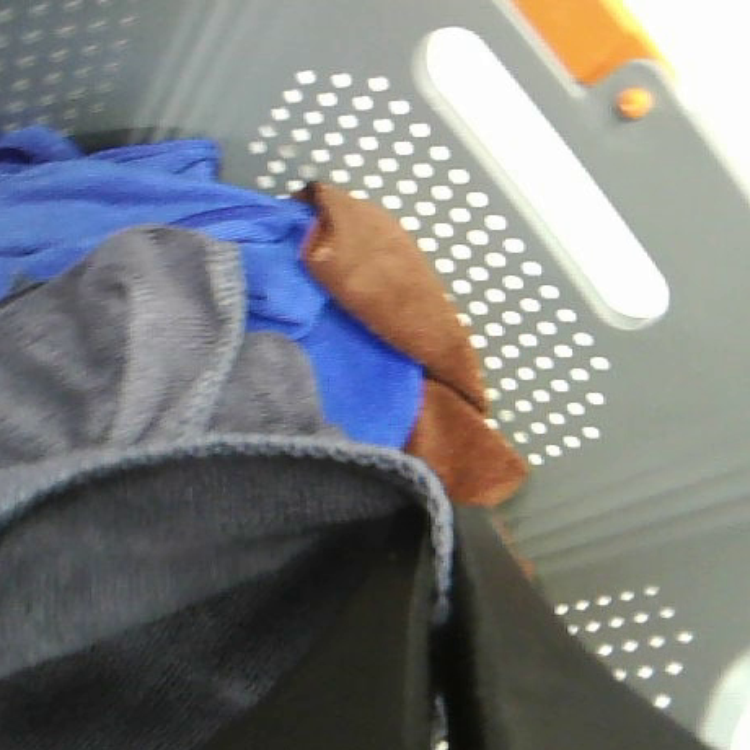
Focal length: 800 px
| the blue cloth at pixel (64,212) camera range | 25.3 cm |
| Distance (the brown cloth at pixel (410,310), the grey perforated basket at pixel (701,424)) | 10.6 cm |
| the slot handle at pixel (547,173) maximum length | 11.6 cm |
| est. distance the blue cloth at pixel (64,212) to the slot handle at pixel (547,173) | 15.3 cm |
